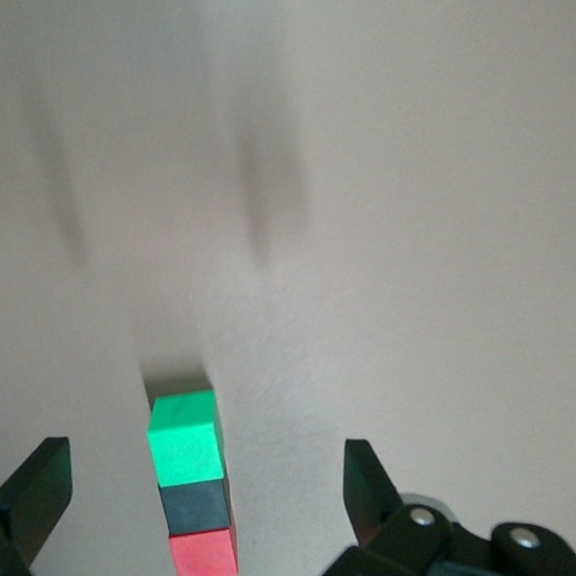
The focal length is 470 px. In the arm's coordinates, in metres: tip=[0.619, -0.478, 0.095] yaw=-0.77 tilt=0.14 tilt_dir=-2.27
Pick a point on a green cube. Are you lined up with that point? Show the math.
Green cube: pixel (184, 429)
Spot straight below the gripper: (217, 361)
Error right in the image: about -0.015 m
Error up in the image: about -0.016 m
Image right, in the arm's axes = (cos(yaw), sin(yaw)) = (cos(-0.77), sin(-0.77)) = (0.718, -0.696)
Image up, in the arm's axes = (-sin(yaw), cos(yaw)) = (0.696, 0.718)
Move = error right * image right + error up * image up = -0.015 * (0.718, -0.696) + (-0.016) * (0.696, 0.718) = (-0.022, -0.001) m
Goal = tip + move = (0.619, -0.478) + (-0.022, -0.001) = (0.597, -0.479) m
Length of the move = sqrt((-0.022)^2 + (-0.001)^2) = 0.022 m
Lined up (within 0.02 m)? 0.022 >= 0.02, so no
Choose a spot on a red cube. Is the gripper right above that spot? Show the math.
Red cube: pixel (203, 552)
Spot straight below the gripper: (217, 361)
Error right in the image: about -0.009 m
Error up in the image: about -0.087 m
Image right, in the arm's axes = (cos(yaw), sin(yaw)) = (cos(-0.77), sin(-0.77)) = (0.718, -0.696)
Image up, in the arm's axes = (-sin(yaw), cos(yaw)) = (0.696, 0.718)
Move = error right * image right + error up * image up = -0.009 * (0.718, -0.696) + (-0.087) * (0.696, 0.718) = (-0.067, -0.056) m
Goal = tip + move = (0.619, -0.478) + (-0.067, -0.056) = (0.552, -0.534) m
Length of the move = sqrt((-0.067)^2 + (-0.056)^2) = 0.087 m
Lined up (within 0.02 m)? 0.087 >= 0.02, so no
